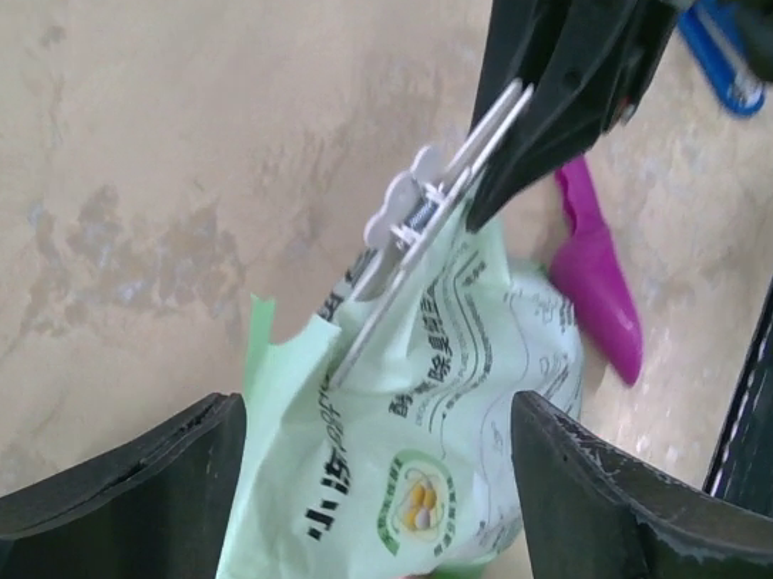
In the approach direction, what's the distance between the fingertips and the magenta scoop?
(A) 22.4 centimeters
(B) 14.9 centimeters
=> A
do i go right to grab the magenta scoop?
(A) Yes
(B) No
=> A
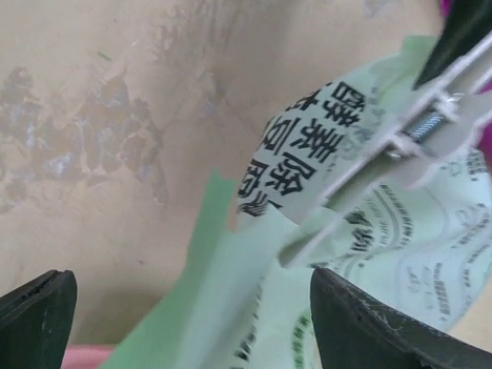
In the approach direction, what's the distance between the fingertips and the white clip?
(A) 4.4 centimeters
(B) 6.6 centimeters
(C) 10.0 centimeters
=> A
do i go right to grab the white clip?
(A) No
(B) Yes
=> B
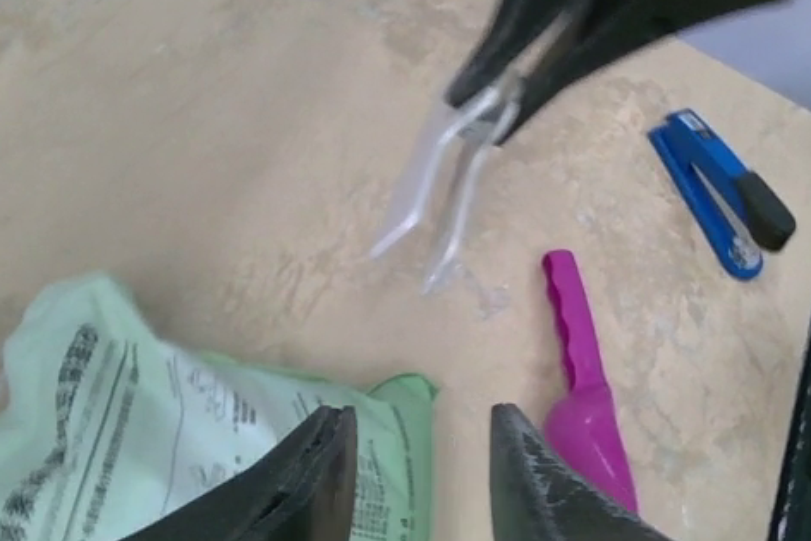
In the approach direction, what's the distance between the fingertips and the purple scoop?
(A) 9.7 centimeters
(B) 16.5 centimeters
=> B
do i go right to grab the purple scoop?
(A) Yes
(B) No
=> A
